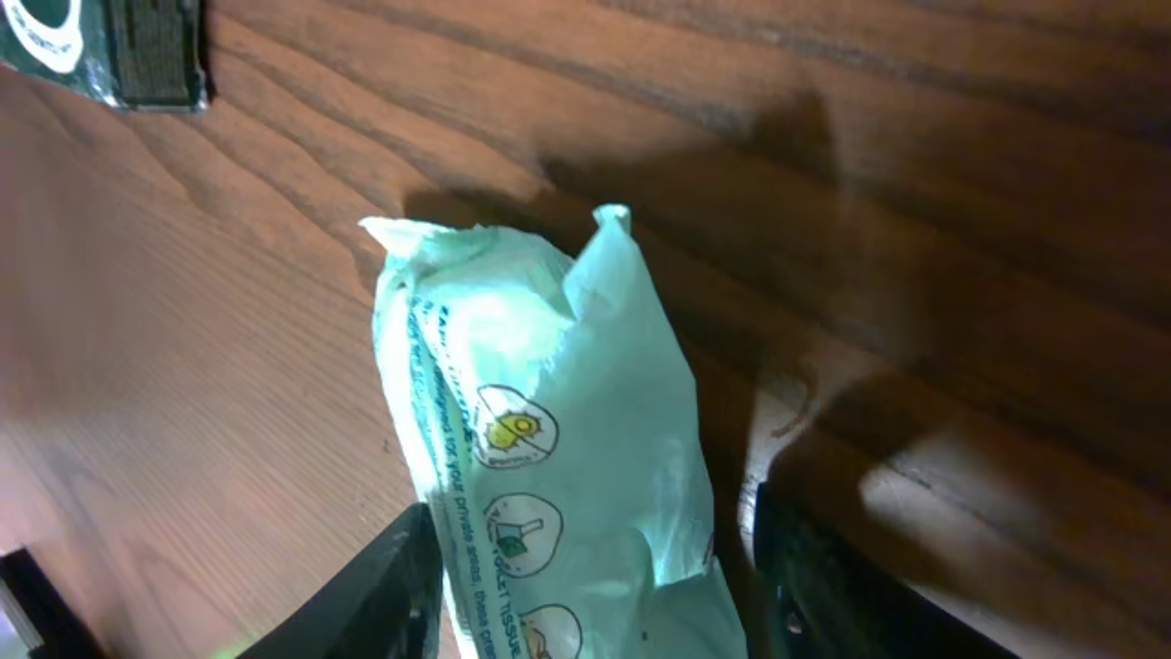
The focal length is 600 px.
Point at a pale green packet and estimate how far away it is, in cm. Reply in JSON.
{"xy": [538, 383], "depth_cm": 7.2}
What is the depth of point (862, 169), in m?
0.078
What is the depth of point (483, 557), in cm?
8.0
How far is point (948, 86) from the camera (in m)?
0.071
